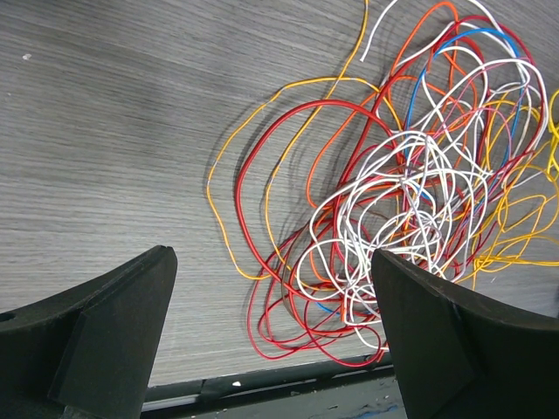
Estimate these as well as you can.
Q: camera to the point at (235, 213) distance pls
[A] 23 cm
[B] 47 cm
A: A
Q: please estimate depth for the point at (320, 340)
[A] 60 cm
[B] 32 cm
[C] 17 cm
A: B
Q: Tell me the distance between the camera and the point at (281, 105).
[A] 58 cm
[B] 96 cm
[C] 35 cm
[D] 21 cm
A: D
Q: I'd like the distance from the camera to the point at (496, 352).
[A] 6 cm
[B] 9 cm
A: A
